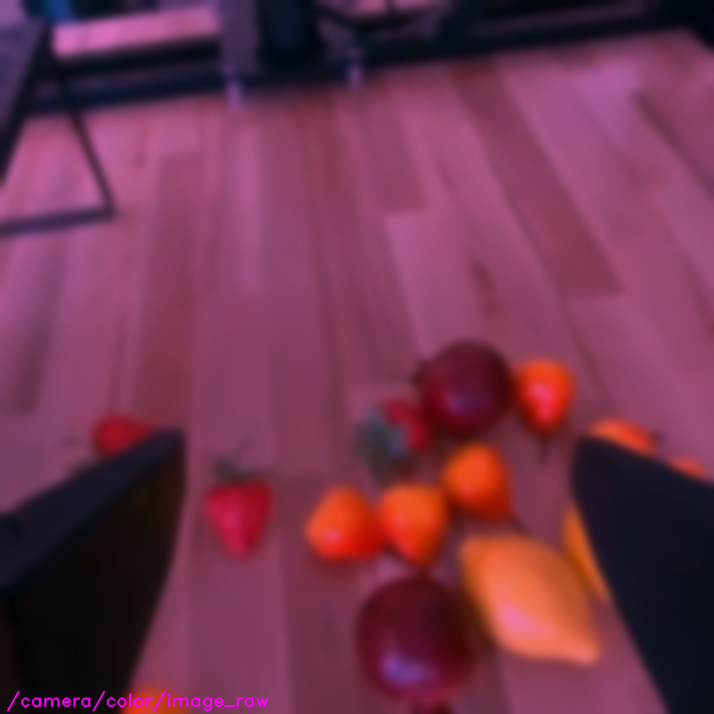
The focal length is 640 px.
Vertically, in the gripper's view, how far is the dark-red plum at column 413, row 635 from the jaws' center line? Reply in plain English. Just 12.6cm down.
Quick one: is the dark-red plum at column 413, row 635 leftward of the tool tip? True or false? false
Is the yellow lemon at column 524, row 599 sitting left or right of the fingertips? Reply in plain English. Right, that's it.
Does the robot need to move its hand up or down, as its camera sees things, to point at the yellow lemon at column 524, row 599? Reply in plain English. Looks like down.
